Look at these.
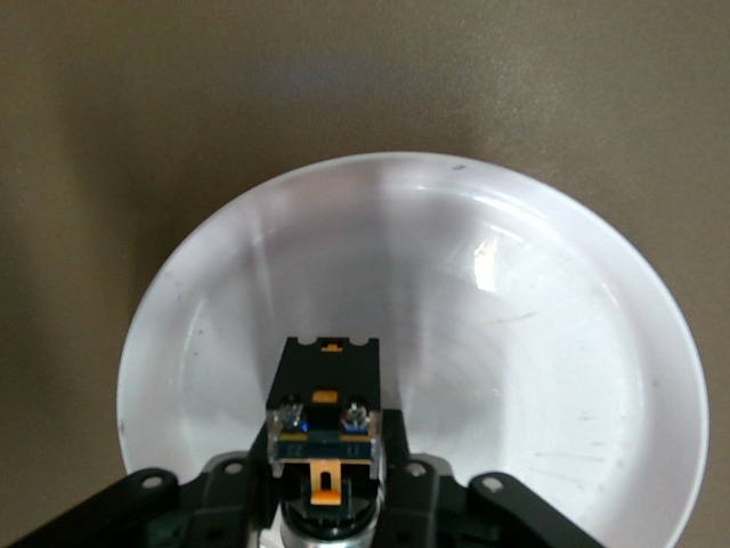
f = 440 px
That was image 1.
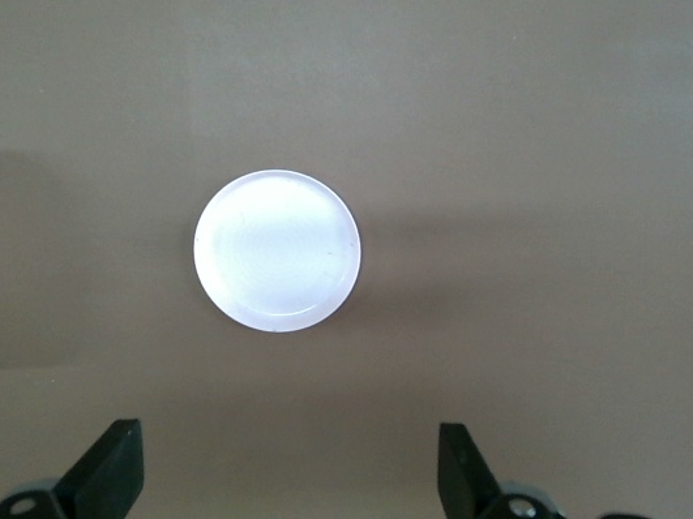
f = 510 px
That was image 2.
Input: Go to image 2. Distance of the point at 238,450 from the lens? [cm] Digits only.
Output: 63.4
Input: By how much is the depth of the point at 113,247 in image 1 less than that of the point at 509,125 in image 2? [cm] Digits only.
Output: 40.2
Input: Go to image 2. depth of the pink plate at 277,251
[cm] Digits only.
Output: 57.4
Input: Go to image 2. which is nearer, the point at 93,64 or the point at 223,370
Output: point at 93,64
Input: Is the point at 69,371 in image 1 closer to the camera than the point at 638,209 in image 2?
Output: Yes.
